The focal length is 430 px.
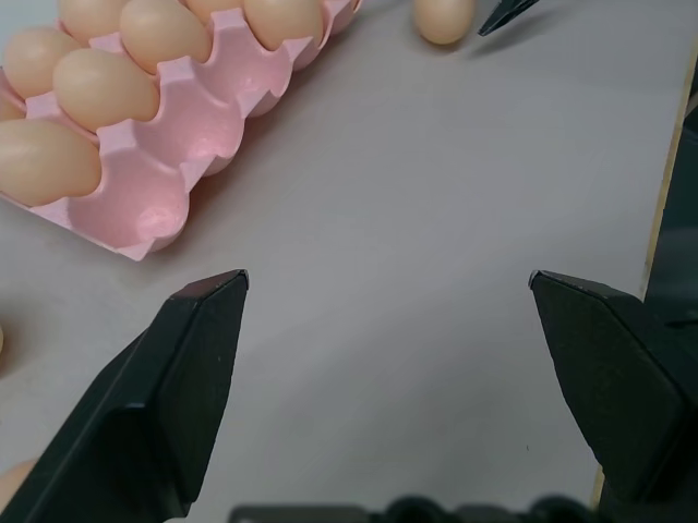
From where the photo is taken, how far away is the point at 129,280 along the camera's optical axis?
0.19 metres

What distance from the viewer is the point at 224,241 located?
204mm

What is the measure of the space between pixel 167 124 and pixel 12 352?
121mm

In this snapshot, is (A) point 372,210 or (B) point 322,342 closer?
(B) point 322,342

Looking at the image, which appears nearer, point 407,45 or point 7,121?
point 7,121

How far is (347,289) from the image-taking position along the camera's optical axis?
0.19 meters

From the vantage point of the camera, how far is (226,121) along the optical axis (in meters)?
0.21

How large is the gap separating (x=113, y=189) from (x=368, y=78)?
154mm

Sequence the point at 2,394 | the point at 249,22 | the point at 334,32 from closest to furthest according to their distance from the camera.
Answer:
the point at 2,394 < the point at 249,22 < the point at 334,32

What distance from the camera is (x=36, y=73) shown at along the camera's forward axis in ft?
0.65

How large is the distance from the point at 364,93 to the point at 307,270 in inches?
4.73

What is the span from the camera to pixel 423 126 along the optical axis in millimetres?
237

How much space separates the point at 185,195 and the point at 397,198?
0.10 meters

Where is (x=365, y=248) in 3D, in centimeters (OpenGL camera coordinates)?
(0.8, 0.7, -20.0)

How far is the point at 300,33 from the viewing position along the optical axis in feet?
0.73

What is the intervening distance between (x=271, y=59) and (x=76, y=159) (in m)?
0.11

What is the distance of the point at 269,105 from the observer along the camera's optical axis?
221 mm

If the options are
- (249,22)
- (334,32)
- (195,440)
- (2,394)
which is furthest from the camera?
(334,32)

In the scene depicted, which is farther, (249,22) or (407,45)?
(407,45)

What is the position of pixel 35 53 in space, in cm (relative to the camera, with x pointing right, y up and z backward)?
(-14.6, 9.8, -19.8)

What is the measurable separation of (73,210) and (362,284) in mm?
126

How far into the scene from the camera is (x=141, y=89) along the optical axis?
0.20 meters

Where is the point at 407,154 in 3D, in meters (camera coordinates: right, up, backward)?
(0.031, 0.058, -0.228)
